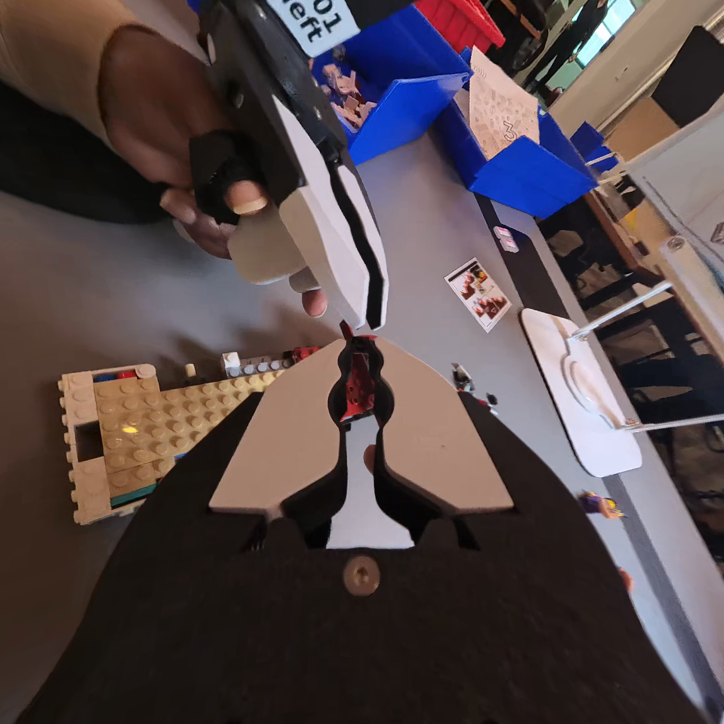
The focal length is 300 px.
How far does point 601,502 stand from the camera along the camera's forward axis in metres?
0.304

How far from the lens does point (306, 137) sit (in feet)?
0.420

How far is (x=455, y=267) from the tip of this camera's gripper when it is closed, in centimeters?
29.0

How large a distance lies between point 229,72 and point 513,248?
0.498 meters

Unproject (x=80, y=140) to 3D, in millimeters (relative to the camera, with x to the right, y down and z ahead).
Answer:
(-171, -135, 185)

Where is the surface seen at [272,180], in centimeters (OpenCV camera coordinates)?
(-3.3, -6.7, 11.2)

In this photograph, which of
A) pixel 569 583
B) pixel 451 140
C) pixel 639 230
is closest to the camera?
pixel 569 583

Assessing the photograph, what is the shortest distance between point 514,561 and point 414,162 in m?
0.522

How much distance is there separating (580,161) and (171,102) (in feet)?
2.470

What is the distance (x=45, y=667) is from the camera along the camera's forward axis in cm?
11.1

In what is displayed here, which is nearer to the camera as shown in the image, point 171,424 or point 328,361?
point 328,361

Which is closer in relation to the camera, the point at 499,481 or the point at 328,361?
the point at 499,481

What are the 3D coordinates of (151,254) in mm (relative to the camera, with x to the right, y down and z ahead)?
(-136, -69, 196)

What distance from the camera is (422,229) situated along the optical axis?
383 millimetres

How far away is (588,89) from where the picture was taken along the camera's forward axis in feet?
12.441

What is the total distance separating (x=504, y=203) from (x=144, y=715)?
69.8 centimetres

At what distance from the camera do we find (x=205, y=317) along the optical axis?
0.197 meters

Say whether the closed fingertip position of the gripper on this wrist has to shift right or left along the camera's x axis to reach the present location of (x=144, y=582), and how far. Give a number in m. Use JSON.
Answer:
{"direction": "left", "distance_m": 0.037}

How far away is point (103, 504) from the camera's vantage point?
0.400ft

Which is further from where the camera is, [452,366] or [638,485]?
[638,485]

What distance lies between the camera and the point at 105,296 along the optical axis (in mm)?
173

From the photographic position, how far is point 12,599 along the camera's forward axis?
11.4cm

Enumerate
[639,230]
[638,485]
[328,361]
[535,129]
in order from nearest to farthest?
[328,361] < [639,230] < [638,485] < [535,129]

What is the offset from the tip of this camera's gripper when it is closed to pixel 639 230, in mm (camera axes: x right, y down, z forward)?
(297, -132, 180)

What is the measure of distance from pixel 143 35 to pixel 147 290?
0.395 feet

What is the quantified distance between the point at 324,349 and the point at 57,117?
0.232m

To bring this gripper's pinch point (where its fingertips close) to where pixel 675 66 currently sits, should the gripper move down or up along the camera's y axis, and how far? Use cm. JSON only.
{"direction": "up", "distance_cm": 127.2}
